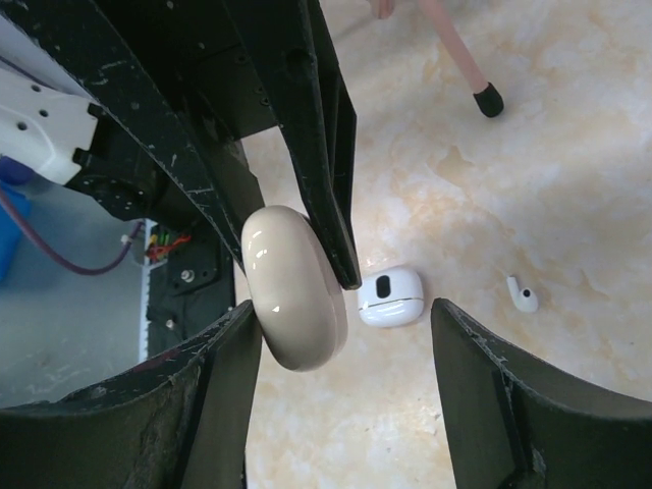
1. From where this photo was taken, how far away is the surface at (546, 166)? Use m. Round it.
0.33m
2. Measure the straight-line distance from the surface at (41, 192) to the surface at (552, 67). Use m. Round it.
0.75m
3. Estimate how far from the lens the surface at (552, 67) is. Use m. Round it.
0.36m
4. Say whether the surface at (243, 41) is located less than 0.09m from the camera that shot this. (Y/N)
N
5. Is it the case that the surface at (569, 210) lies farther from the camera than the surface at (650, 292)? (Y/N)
Y
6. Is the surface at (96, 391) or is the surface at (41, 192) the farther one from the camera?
the surface at (41, 192)
